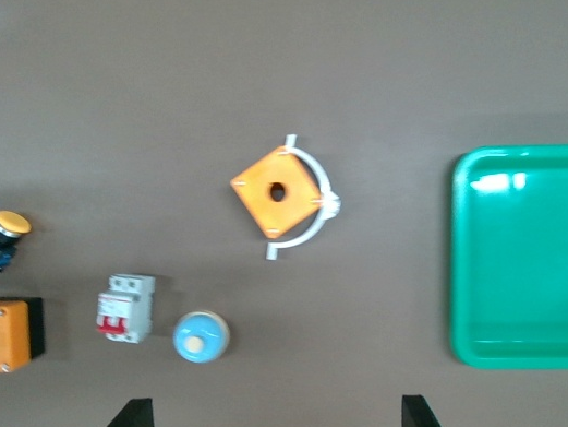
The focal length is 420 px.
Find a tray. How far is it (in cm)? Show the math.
Pixel: (551, 259)
Edges: (551, 145), (551, 367)
Apparent size = 367 - 145 = 222 px
Physical size ≈ 26.2 cm
Depth = focal length * physical size / apparent size = 420 * 26.2 / 222 = 49.6 cm
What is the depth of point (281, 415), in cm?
54.6
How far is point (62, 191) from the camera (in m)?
0.533
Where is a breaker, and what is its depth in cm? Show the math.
Pixel: (124, 306)
Edges: (122, 340), (128, 274)
Apparent size = sqrt((128 - 122)^2 + (340 - 274)^2) = 66 px
Physical size ≈ 7.7 cm
Depth = focal length * physical size / apparent size = 420 * 7.7 / 66 = 49.0 cm
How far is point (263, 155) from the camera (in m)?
0.519
